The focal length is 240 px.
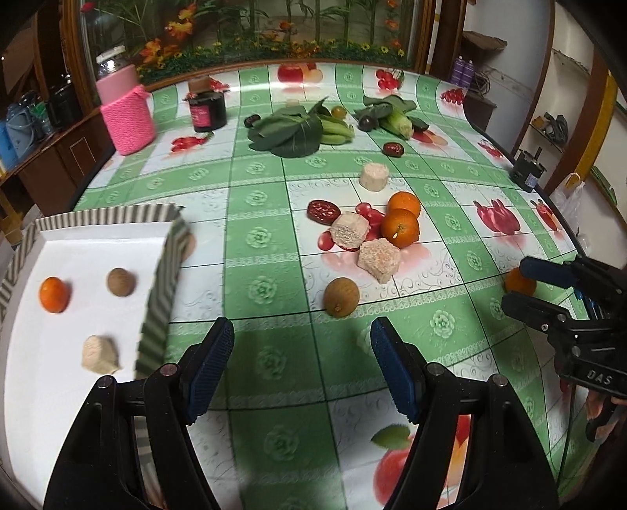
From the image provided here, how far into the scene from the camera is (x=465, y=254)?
189mm

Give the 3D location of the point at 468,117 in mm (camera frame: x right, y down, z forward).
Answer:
(426, -358, 433)

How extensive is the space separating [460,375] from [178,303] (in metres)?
0.208

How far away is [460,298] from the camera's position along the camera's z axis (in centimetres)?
16.3

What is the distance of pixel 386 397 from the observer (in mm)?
122

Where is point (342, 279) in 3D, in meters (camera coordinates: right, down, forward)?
(0.025, 0.014, 0.152)

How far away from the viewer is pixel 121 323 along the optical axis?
13.7cm

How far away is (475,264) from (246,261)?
203 millimetres

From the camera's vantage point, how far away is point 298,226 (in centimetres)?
20.1

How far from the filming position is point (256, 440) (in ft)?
0.348

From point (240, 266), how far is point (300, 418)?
113mm

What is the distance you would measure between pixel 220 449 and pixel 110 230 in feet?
0.659

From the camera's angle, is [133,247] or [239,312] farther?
[133,247]

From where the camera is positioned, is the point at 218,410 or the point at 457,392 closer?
the point at 457,392

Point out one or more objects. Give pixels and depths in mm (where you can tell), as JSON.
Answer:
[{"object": "brown round fruit", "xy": [341, 296], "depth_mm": 147}, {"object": "pink knit-covered jar", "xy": [127, 114], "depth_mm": 240}, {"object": "beige chunk", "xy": [99, 354]}, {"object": "dark jar", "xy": [207, 110], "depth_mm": 287}, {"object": "white striped-rim box", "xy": [161, 275], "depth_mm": 134}]

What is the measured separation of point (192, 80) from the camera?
0.253 metres

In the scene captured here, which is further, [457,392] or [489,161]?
[489,161]

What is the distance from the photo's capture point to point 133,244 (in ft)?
0.586
